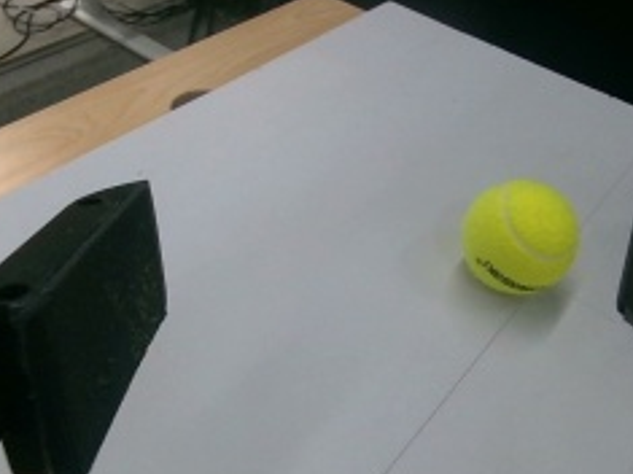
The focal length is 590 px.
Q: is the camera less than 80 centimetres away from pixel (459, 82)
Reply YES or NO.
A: YES
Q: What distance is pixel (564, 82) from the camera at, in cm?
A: Roughly 53.5 centimetres
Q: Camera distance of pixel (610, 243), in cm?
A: Roughly 38.5 centimetres
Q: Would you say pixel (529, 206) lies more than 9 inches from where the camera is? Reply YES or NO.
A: YES
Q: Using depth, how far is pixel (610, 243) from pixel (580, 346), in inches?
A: Roughly 3.8 inches
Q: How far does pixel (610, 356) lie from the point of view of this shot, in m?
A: Roughly 0.319 metres
